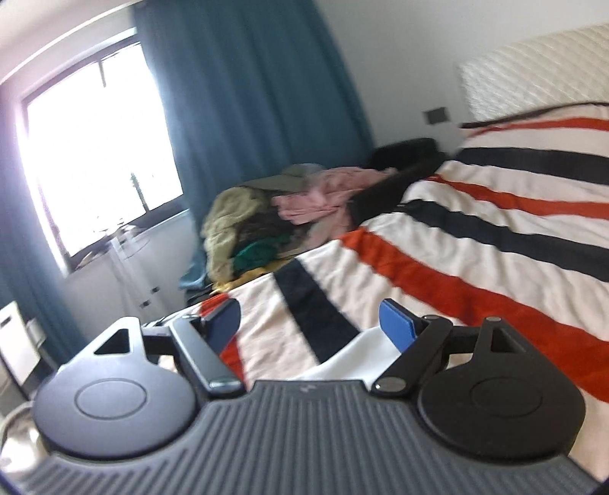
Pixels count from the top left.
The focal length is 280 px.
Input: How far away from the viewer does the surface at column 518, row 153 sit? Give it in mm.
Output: Close to 680 mm.
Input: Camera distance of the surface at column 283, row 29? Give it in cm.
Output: The camera is 165.4 cm from the surface at column 283, row 29.
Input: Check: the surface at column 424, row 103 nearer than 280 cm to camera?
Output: yep
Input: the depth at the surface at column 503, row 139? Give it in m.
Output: About 0.770 m.
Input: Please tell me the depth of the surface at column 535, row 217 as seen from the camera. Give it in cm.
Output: It's roughly 48.7 cm from the lens.
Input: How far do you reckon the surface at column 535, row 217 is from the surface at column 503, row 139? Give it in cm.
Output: ~44.0 cm
